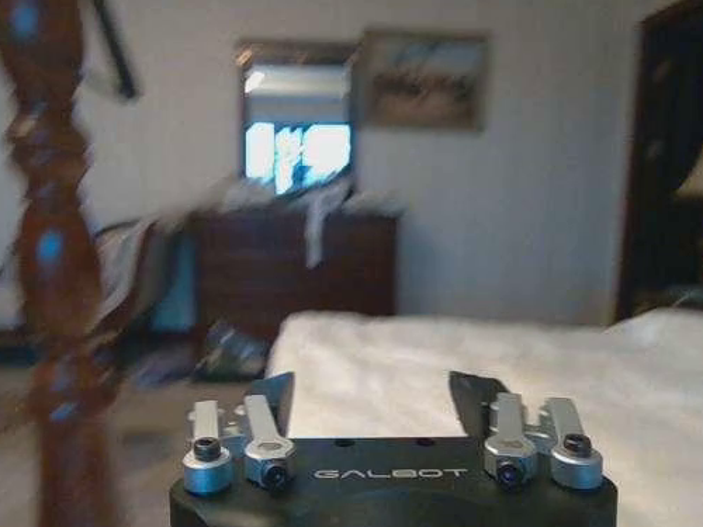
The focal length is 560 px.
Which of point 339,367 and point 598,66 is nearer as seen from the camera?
point 339,367

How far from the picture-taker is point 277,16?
132.46 inches

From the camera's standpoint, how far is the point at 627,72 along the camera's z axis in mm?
3590

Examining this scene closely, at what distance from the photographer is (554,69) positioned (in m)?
3.552

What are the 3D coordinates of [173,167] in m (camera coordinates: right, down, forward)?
(-1.113, -0.599, 3.448)

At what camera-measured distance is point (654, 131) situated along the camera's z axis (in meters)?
3.502

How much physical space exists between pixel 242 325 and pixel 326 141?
1.252m

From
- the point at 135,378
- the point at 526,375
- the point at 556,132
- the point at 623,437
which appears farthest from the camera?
the point at 556,132

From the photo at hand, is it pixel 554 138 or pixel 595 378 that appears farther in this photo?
pixel 554 138

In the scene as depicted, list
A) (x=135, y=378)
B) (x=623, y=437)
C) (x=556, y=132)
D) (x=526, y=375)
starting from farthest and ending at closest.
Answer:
(x=556, y=132)
(x=135, y=378)
(x=526, y=375)
(x=623, y=437)

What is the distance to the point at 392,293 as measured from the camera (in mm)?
3186

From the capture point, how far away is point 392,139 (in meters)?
3.535

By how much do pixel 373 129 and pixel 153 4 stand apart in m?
1.521

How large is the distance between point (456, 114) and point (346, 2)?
0.969m

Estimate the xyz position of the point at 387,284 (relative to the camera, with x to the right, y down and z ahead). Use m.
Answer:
(0.204, 0.120, 3.176)

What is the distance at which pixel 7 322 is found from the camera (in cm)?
277.1

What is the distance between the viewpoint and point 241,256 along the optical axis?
3086 millimetres

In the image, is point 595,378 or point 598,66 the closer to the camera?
point 595,378

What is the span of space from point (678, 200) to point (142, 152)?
3.350m

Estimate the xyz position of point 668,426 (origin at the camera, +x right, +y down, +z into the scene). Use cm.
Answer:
(58.5, 30.1, 102.2)

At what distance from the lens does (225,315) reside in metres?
3.132

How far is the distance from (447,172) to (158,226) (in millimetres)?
1839

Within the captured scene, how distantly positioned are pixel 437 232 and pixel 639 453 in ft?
9.135
